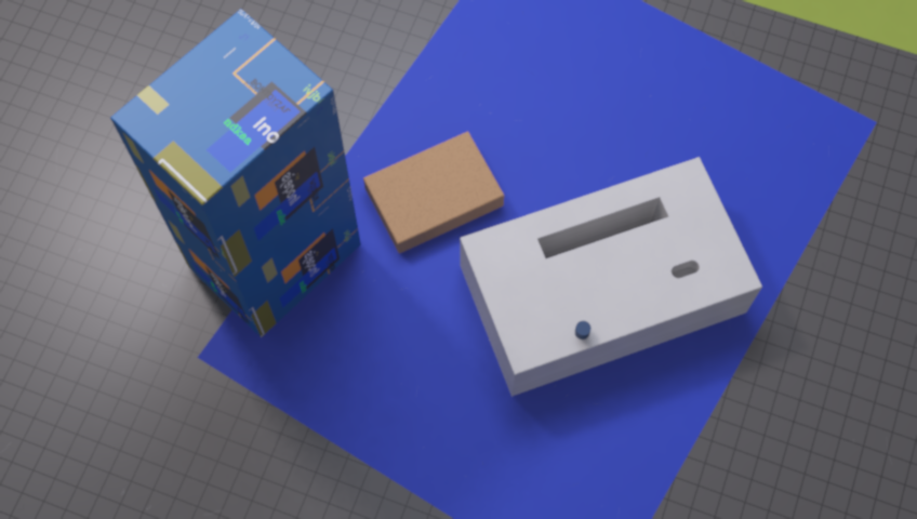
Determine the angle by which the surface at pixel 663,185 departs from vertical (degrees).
90
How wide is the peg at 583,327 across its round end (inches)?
0.4
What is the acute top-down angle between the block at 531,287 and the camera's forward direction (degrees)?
70
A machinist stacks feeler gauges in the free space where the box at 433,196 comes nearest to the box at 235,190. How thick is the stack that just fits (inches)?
0.9
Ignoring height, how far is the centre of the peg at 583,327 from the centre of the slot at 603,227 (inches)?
3.4
